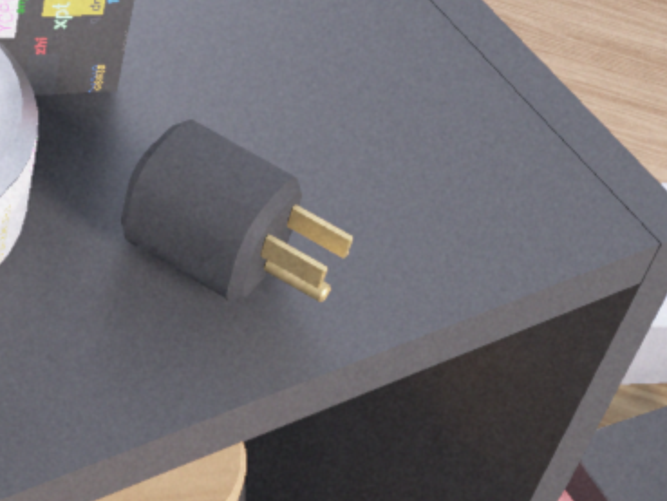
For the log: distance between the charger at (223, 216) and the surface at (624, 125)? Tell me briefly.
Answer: Close to 1845 millimetres.
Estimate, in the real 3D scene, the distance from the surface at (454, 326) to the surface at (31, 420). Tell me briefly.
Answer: They're about 111 millimetres apart.
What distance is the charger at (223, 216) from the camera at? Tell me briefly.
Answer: 426 millimetres or so.
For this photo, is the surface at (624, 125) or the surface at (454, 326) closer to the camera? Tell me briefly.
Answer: The surface at (454, 326), it seems.
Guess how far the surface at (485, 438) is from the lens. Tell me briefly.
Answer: I'd say 586 millimetres.
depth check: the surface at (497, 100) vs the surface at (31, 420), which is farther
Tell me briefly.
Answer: The surface at (497, 100) is deeper.
